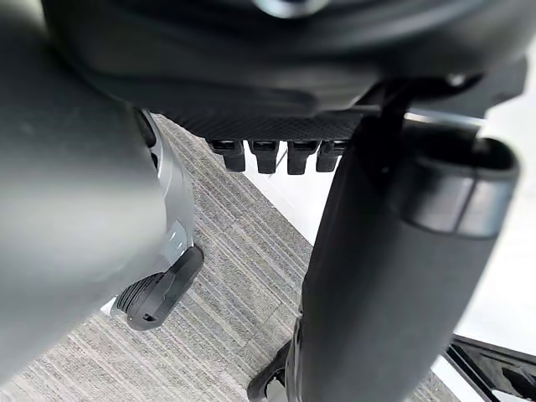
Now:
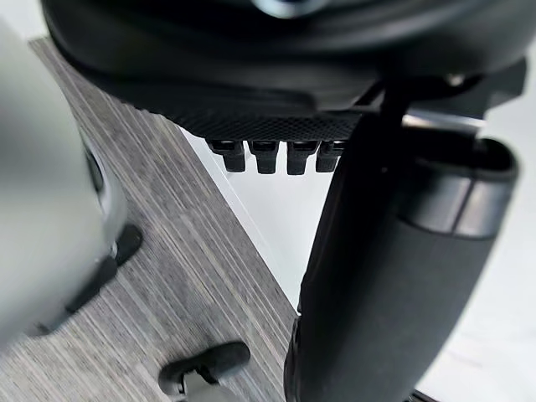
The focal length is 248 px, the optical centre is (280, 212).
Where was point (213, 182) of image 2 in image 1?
[256, 188]
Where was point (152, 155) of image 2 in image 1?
[196, 175]
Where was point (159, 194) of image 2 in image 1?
[209, 210]
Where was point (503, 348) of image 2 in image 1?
out of view
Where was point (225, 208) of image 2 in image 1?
[271, 209]
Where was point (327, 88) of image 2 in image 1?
on the gripper
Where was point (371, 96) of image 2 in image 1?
on the gripper
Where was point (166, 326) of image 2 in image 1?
[241, 332]
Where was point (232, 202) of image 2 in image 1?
[277, 202]
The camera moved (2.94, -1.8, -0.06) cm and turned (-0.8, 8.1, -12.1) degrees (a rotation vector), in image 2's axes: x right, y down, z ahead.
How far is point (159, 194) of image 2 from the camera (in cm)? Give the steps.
Match in image 1: (209, 210)
Lens distortion: small
Without the rotation = (209, 210) rotated by (0.8, -8.1, 12.1) degrees = (172, 187)
Shift in x = 172 − 159 = 13 px
Pixels from centre = 172 − 280 = -108 px
Depth = (focal length × move right − pixels from centre × move ahead) / shift = (248 × 2.94 − (-108) × (-0.06)) / 13 = (729.12 − 6.48) / 13 = 722.64 / 13 = 55.6 cm
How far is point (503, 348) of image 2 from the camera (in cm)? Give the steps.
Match in image 1: out of view, so can't triangulate
Estimated depth ≈ 20.3 cm
